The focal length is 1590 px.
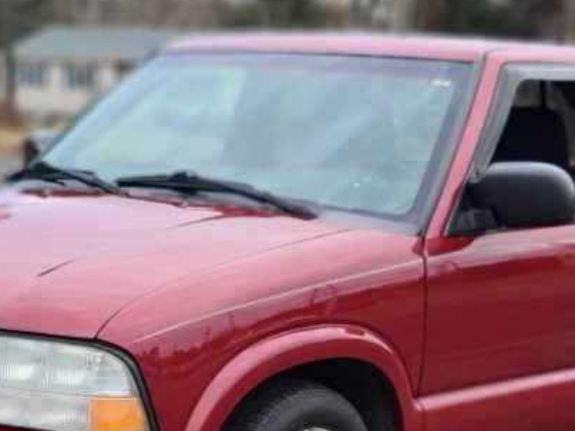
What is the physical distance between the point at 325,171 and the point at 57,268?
1.26 metres

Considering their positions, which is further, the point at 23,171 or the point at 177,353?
the point at 23,171

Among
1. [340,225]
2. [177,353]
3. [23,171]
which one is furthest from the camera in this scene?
[23,171]

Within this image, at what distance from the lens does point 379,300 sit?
15.4ft

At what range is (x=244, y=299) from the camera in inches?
170

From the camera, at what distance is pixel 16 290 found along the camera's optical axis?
167 inches

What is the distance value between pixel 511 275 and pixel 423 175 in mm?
435

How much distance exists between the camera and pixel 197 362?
4.18 m

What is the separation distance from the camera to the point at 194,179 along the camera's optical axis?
210 inches

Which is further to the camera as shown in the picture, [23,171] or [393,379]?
[23,171]

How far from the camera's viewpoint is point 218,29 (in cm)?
7132

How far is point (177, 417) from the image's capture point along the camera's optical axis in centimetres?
414

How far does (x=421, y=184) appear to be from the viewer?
5.13 metres

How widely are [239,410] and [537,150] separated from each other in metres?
1.95

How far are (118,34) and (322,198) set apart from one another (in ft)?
232

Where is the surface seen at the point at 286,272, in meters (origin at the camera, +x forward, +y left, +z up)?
(4.49, 0.00, -0.16)

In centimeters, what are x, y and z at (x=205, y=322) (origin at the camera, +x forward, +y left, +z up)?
(422, 22, -28)

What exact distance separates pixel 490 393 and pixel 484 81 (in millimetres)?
1106

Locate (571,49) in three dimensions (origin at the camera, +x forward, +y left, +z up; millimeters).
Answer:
(6077, -1081, 632)

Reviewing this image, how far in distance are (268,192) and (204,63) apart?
1.13 metres

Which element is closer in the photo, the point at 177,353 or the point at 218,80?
the point at 177,353

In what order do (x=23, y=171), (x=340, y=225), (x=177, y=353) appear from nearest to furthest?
(x=177, y=353), (x=340, y=225), (x=23, y=171)

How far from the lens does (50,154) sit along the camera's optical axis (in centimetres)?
596
